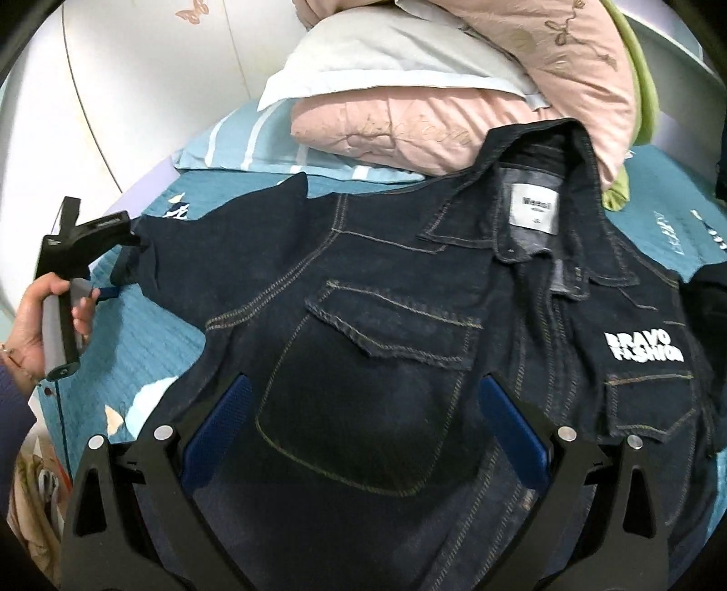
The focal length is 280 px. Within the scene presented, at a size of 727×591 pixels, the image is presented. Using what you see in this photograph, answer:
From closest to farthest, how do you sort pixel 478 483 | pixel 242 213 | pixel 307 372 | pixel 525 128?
pixel 478 483
pixel 307 372
pixel 525 128
pixel 242 213

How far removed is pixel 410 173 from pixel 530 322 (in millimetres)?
223

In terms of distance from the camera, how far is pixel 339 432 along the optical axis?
14.2cm

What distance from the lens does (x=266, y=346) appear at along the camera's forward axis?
174 millimetres

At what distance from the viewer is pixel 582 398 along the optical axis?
0.127 metres

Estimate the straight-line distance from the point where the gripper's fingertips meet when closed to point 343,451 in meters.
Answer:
0.049

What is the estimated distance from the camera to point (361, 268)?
0.210 metres

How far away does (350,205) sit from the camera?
10.74 inches

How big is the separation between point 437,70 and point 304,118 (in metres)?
0.167

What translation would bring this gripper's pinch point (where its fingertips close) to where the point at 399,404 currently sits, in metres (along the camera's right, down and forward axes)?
(0.018, 0.022, 0.016)

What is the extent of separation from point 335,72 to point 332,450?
35.5 centimetres

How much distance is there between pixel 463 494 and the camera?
11.2 centimetres

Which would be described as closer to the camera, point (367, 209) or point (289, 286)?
point (289, 286)

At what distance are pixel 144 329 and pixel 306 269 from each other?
196 mm

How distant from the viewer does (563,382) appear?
135mm

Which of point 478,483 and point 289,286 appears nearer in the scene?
point 478,483

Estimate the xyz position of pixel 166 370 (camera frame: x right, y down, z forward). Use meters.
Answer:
(-0.174, 0.064, 0.196)

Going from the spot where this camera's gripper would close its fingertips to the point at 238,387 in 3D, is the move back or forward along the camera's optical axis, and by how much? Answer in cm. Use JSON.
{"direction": "back", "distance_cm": 3.5}

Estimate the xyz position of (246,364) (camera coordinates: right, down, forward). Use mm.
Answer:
(-77, 43, 168)

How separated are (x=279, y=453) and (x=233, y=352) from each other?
74 millimetres

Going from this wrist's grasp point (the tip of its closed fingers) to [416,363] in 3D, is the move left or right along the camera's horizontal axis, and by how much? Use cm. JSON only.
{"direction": "right", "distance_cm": 2.9}

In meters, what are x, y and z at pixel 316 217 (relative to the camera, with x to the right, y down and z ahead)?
(-0.046, -0.078, 0.260)

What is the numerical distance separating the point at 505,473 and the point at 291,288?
186mm

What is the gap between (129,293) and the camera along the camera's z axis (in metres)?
0.264

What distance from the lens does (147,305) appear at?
0.817 feet

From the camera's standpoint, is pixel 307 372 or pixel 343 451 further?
pixel 307 372

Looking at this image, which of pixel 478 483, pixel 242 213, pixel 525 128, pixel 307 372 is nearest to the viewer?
pixel 478 483
